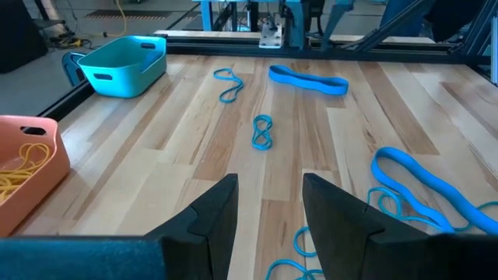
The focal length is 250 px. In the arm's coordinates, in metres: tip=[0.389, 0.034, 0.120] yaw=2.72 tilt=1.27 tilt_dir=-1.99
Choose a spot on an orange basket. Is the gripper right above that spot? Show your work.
Orange basket: pixel (23, 199)
Going straight down, the gripper lands: below the image
Offset right in the image ≈ -0.228 m
Offset up in the image ≈ 0.082 m
Image right, in the arm's axes = (cos(yaw), sin(yaw)) = (cos(2.72), sin(2.72)) = (-0.912, 0.409)
Image up, in the arm's axes = (-sin(yaw), cos(yaw)) = (-0.409, -0.912)
Move = offset right × image right + offset up × image up = -0.228 × (-0.912, 0.409) + 0.082 × (-0.409, -0.912) = (0.174, -0.168) m
Goal = tip + move = (0.389, 0.034) + (0.174, -0.168) = (0.563, -0.134) m
Distance to move = √(0.174² + (-0.168)²) = 0.242 m
Lined up (within 0.02 m)? 0.242 ≥ 0.02, so no
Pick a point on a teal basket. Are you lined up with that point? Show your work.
Teal basket: pixel (132, 73)
Going straight down, the gripper lands: below the image
Offset right in the image ≈ -0.200 m
Offset up in the image ≈ 0.311 m
Image right, in the arm's axes = (cos(yaw), sin(yaw)) = (cos(2.72), sin(2.72)) = (-0.912, 0.409)
Image up, in the arm's axes = (-sin(yaw), cos(yaw)) = (-0.409, -0.912)
Move = offset right × image right + offset up × image up = -0.200 × (-0.912, 0.409) + 0.311 × (-0.409, -0.912) = (0.055, -0.365) m
Goal = tip + move = (0.389, 0.034) + (0.055, -0.365) = (0.444, -0.331) m
Distance to move = √(0.055² + (-0.365)²) = 0.369 m
Lined up (within 0.02 m)? 0.369 ≥ 0.02, so no
